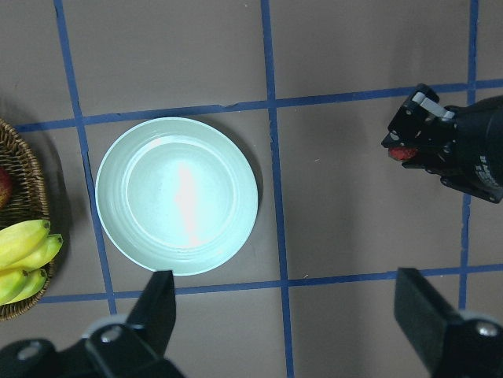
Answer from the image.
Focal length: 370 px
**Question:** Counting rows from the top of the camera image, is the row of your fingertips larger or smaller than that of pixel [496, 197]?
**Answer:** larger

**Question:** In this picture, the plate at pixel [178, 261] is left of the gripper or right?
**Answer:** left

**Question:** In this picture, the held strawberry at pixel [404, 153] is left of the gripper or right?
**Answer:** right

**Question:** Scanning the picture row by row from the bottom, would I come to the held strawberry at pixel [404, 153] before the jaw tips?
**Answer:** no

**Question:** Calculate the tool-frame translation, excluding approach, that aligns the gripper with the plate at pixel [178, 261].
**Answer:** 122 mm left and 120 mm down

